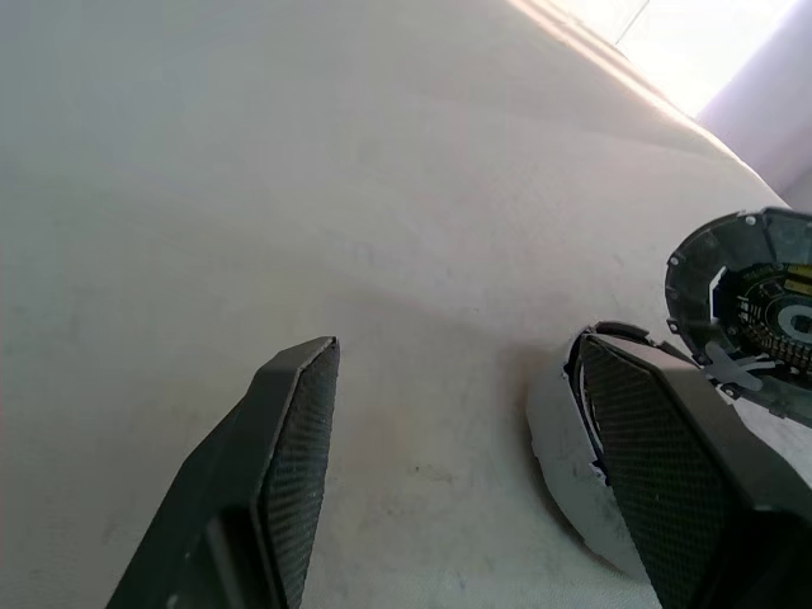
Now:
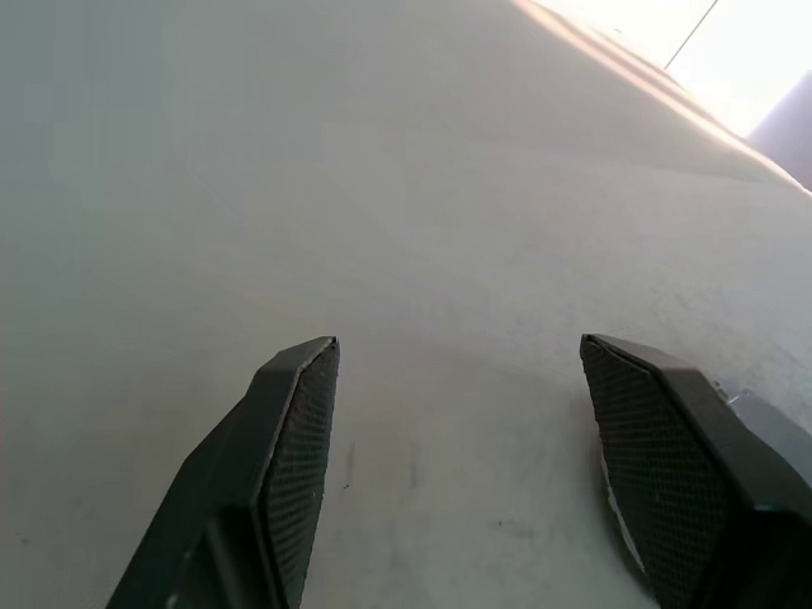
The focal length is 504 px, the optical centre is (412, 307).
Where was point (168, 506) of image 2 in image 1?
on the gripper
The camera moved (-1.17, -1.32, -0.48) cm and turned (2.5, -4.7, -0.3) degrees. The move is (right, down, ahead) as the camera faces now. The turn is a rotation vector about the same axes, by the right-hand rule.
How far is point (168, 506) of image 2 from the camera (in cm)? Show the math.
Match in image 1: it moves with the camera, so can't triangulate
Depth ≈ 6.0 cm
